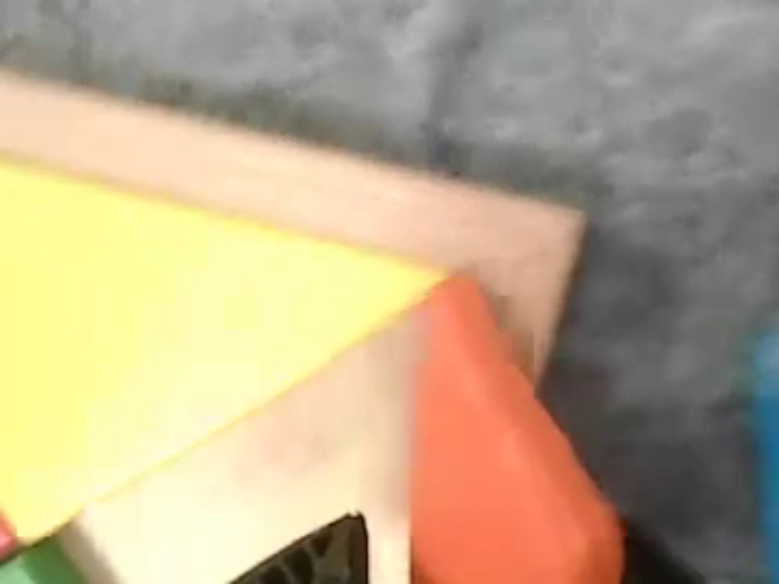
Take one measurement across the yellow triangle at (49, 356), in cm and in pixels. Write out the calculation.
True span: about 4.7 cm
Endpoints: (8, 518), (93, 184)
Span in the image = sqrt((93 - 8)^2 + (518 - 184)^2) = 345 px
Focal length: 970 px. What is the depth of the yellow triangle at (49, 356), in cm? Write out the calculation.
Distance from the camera = focal length * true span / span in the image = 970 * 4.7 / 345 = 13.2 cm
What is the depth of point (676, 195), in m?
0.120
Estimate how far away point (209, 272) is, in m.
0.121
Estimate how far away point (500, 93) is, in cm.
12.0
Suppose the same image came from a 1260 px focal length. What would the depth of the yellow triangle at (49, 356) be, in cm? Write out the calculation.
Distance from the camera = focal length * true span / span in the image = 1260 * 4.7 / 345 = 17.2 cm
